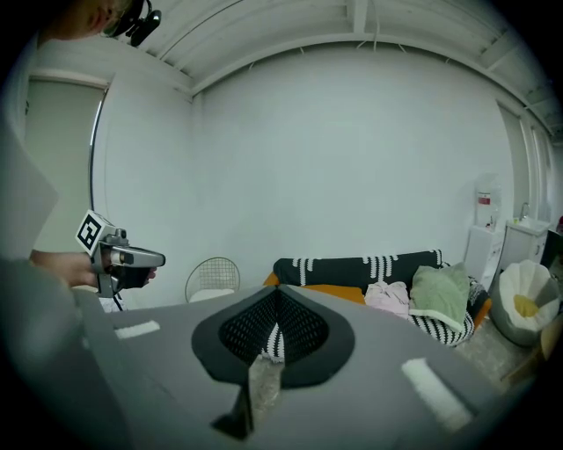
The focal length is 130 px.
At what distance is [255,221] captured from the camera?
1416 mm

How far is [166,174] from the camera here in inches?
46.63

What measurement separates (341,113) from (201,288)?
2502 mm

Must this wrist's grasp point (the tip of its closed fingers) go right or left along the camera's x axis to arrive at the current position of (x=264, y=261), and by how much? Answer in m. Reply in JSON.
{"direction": "left", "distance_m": 0.152}

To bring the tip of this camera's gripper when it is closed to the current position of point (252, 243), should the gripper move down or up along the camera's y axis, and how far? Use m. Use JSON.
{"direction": "down", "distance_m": 0.176}

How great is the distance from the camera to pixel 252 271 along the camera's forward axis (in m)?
1.510

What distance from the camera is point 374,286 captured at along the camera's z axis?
1062 millimetres

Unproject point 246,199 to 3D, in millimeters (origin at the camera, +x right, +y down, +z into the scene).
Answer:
(-345, -256, 1408)

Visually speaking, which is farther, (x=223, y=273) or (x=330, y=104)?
(x=223, y=273)

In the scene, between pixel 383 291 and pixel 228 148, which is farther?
pixel 228 148

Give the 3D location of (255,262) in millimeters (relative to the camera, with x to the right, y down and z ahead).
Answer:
(-265, 460, 1482)

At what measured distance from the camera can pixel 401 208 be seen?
0.998 meters

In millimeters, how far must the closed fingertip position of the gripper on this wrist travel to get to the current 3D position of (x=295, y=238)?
1238

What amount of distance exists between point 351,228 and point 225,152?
1614 millimetres

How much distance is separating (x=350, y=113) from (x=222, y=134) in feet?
4.764

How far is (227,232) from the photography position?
1.535m

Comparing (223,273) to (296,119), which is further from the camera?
(223,273)

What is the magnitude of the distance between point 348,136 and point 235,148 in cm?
120.2

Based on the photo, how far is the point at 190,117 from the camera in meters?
1.388

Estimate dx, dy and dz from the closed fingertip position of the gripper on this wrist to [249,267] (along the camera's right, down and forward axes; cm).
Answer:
(-34.0, 48.5, 140.9)

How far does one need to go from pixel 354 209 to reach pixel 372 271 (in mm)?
643

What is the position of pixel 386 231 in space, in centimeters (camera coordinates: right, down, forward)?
(104.5, 8.8, 107.6)

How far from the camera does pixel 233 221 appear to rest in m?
1.489

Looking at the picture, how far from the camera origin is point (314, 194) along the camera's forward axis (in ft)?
4.008

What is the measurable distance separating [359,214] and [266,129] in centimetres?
127.5
